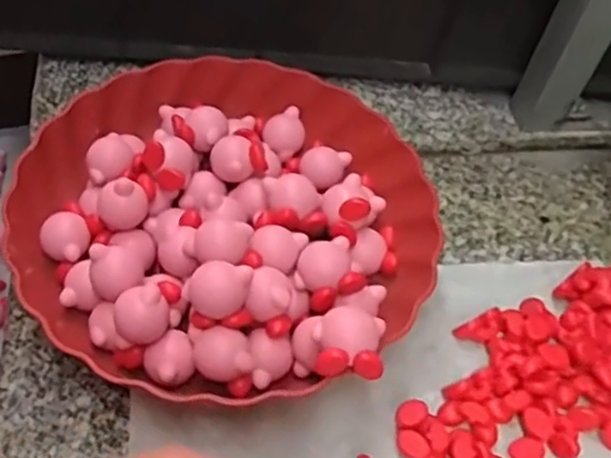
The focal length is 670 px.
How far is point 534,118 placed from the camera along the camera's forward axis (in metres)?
0.516

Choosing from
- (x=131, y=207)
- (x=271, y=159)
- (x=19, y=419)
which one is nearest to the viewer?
(x=19, y=419)

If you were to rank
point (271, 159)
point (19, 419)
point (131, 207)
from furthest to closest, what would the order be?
1. point (271, 159)
2. point (131, 207)
3. point (19, 419)

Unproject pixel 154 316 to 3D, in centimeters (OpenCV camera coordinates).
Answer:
(-7.8, 4.5, 33.8)

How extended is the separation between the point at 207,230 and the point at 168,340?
0.062 meters

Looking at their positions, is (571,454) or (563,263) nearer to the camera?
(571,454)

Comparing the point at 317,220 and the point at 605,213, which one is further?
the point at 605,213

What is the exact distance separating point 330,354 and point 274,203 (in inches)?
4.24

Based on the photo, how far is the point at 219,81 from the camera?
1.512 feet

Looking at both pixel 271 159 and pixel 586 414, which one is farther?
pixel 271 159

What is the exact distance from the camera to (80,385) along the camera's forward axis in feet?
1.174

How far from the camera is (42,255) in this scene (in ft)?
1.242

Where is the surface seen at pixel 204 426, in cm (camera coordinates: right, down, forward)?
(-5.3, 10.4, 35.1)

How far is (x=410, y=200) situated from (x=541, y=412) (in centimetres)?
13.9

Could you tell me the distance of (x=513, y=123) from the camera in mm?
531

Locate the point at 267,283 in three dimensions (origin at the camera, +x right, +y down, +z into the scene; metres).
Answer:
(-0.020, 0.028, 0.350)

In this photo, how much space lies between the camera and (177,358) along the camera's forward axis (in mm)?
341

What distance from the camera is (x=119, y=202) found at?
0.374 meters

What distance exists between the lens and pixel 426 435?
0.356m

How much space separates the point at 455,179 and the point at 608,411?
0.182 metres

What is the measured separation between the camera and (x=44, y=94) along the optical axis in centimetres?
48.2

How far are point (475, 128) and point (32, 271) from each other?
33.7 centimetres

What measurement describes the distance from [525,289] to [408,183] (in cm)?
10.0
